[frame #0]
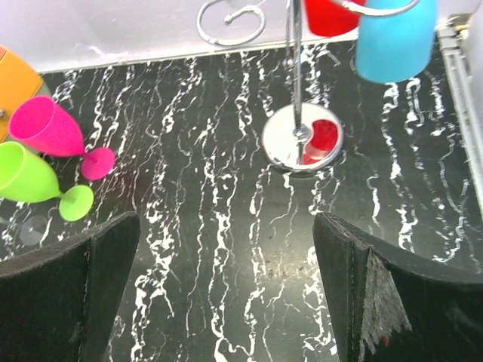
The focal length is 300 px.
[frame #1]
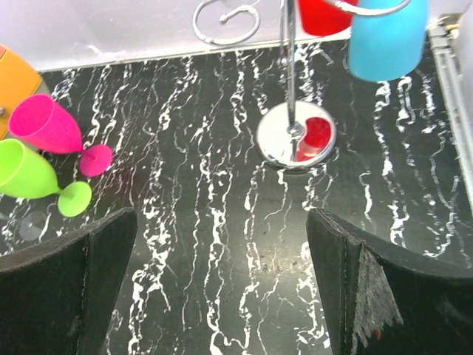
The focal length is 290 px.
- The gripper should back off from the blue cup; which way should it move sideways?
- left
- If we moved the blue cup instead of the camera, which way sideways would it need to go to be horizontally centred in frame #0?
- left
